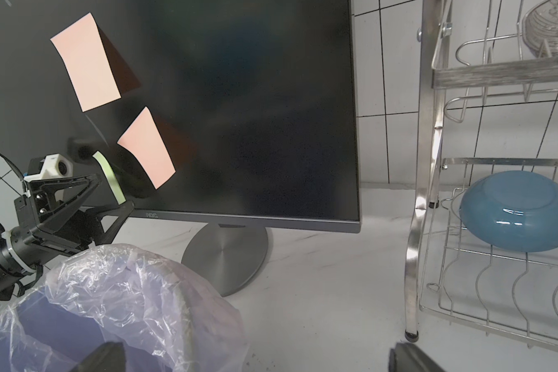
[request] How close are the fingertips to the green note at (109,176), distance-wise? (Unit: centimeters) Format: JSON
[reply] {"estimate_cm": 40.4}
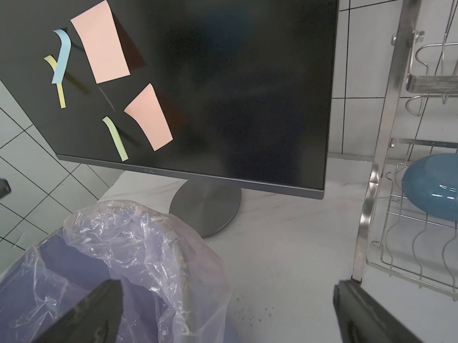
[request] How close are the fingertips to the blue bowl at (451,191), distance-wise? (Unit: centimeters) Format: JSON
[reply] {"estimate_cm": 40.6}
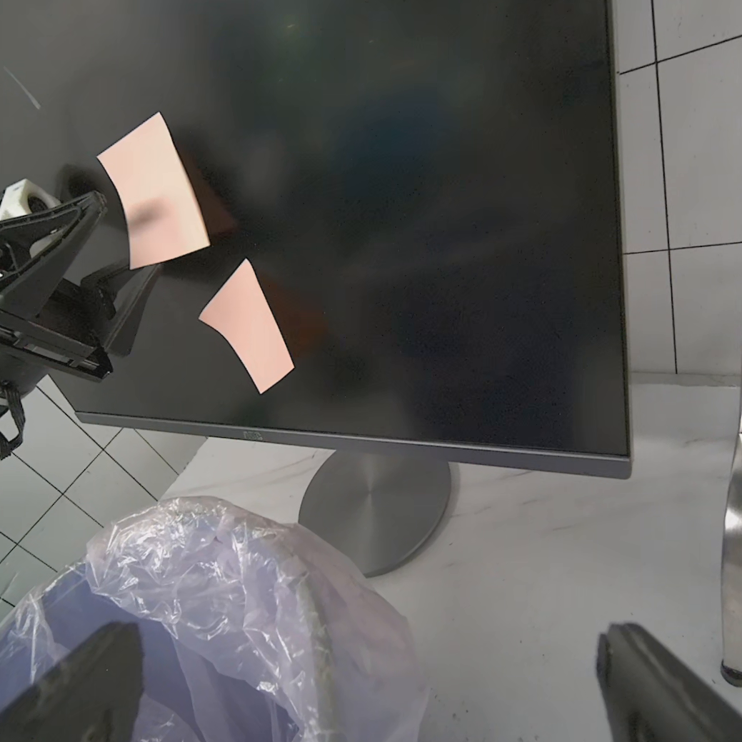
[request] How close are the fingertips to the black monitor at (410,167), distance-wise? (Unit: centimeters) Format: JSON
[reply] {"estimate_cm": 20.9}
